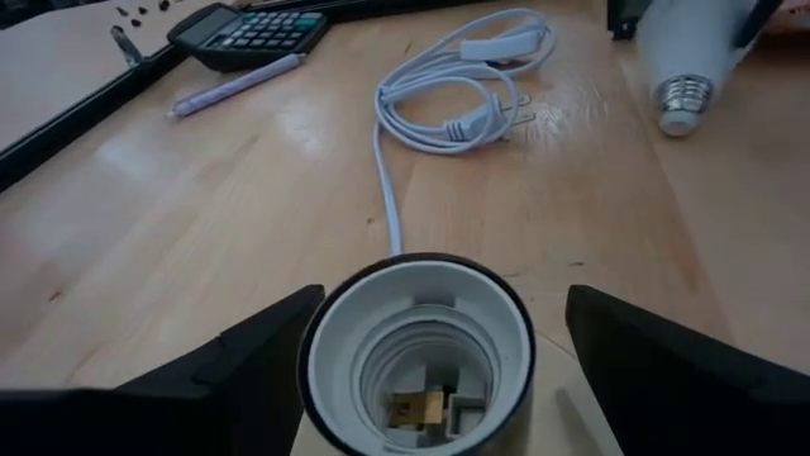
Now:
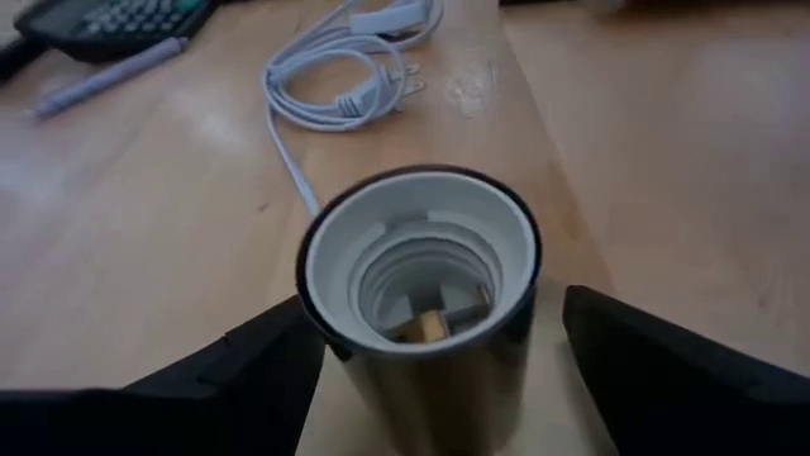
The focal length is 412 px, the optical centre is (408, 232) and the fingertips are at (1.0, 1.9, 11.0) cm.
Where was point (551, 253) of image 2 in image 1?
[661, 303]
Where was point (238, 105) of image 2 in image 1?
[348, 119]
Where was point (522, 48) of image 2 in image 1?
[635, 84]
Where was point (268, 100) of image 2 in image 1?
[378, 117]
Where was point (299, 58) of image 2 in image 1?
[411, 82]
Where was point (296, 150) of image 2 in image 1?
[401, 167]
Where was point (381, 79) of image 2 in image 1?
[493, 106]
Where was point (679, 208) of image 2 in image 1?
out of view
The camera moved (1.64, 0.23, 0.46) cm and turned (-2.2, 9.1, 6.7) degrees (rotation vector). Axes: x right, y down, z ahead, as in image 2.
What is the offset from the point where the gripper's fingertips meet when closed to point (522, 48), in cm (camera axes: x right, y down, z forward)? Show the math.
In image 1: (635, 84)
Lens distortion: small, but there's too little parallax to triangulate reliably
Depth: about 27.1 cm
Right of the camera = (x - centre x) * depth / focal length = (522 - 408) * 27.1 / 412 = 7.5 cm
Down from the camera = (y - centre y) * depth / focal length = (48 - 232) * 27.1 / 412 = -12.1 cm
Offset = (right, down, depth) - fingertips = (7.5, -12.1, 27.1) - (1.0, 1.9, 11.0) = (6.5, -14.0, 16.1) cm
Would the fingertips close on that exact spot? no
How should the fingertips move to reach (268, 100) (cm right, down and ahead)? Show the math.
In image 1: (378, 117)
Lens distortion: small
With the camera's turn undone = (378, 117) rotated by (2.2, -9.1, -6.7) degrees = (295, 105)
Shift in x = 295 - 268 = 27 px
Pixels from centre = 295 - 408 = -113 px
Depth = (focal length * move right - pixels from centre * move ahead) / shift = (412 * 1.64 - (-113) * 0.46) / 27 = (675.68 - (-51.98)) / 27 = 727.66 / 27 = 27.0 cm
Right of the camera = (x - centre x) * depth / focal length = (268 - 408) * 27.0 / 412 = -9.2 cm
Down from the camera = (y - centre y) * depth / focal length = (100 - 232) * 27.0 / 412 = -8.7 cm
Offset = (right, down, depth) - fingertips = (-9.2, -8.7, 27.0) - (1.0, 1.9, 11.0) = (-10.2, -10.6, 16.0) cm
Would the fingertips close on that exact spot? no
